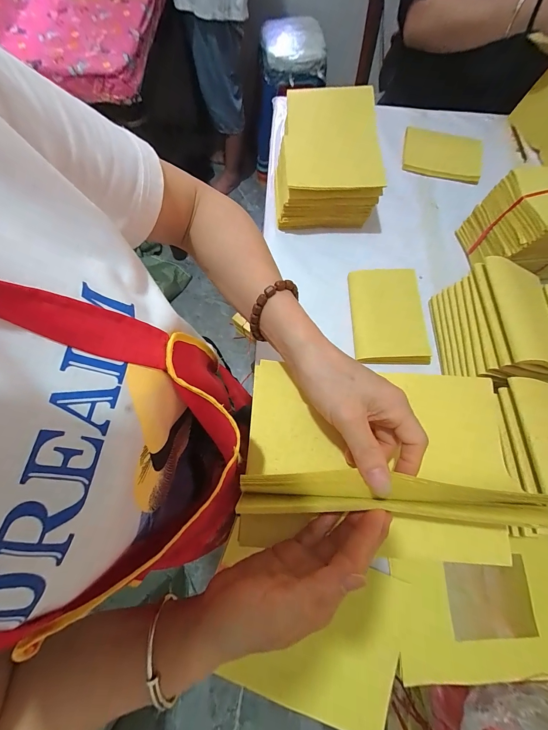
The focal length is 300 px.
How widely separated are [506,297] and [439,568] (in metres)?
0.385

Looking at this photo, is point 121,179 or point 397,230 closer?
point 121,179

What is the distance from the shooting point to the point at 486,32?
2.036 feet

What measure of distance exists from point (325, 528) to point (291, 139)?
2.047 feet

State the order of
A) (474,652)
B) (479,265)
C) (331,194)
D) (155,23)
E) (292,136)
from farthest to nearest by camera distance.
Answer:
(155,23), (292,136), (331,194), (479,265), (474,652)

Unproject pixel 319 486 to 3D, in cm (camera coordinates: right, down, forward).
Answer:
(3.2, 8.6, 20.9)

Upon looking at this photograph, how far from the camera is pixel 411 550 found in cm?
25.3

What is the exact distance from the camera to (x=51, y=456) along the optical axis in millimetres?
143

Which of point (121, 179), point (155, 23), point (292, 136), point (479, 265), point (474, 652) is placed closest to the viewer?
point (121, 179)

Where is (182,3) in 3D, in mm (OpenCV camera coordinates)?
(-319, -1259, 1031)

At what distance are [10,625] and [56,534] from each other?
43mm

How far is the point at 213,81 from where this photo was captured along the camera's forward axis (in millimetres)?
1286

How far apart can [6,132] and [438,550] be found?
39.6cm

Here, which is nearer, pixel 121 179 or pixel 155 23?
pixel 121 179

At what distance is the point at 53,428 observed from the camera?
0.144m

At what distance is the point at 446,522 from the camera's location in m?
0.260

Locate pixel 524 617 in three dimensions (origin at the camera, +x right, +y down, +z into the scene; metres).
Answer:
(0.311, 0.313, 0.366)

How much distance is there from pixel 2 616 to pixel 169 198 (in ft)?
0.923

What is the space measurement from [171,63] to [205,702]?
2558 millimetres

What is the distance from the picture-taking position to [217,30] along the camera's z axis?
108.6cm

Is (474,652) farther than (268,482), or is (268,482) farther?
(474,652)

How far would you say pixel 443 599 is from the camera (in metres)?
0.378

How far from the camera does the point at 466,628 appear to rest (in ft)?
1.185
